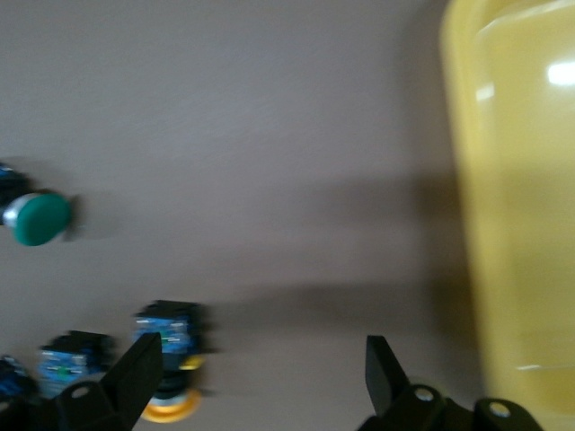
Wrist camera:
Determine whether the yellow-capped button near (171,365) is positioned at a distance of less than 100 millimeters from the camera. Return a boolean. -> False
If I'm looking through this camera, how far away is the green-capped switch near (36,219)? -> 231 millimeters
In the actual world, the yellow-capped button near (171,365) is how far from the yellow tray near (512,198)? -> 241 millimeters
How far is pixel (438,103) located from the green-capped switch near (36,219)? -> 267 millimeters
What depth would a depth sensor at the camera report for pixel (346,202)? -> 221 millimeters
